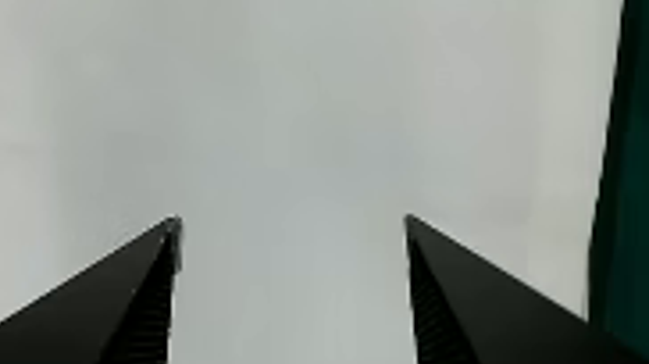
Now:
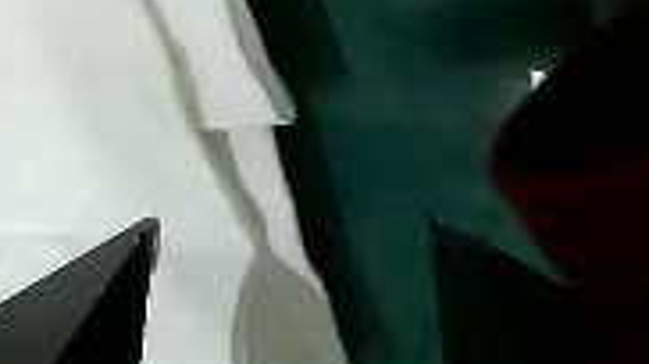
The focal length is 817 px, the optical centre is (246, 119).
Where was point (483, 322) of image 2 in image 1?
on the gripper
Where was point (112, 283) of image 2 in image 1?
on the gripper
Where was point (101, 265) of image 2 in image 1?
on the gripper
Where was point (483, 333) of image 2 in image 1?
on the gripper
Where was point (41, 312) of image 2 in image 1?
on the gripper
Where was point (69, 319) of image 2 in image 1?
on the gripper
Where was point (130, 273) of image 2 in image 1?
on the gripper
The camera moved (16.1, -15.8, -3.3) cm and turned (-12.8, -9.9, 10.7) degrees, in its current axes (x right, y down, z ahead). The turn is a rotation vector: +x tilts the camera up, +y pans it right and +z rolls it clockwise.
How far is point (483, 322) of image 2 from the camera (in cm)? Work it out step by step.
Match in image 1: it moves with the camera, so can't triangulate
Depth ~ 14.2 cm
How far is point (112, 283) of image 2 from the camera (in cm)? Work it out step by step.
Match in image 1: it moves with the camera, so can't triangulate
Depth ~ 13.4 cm
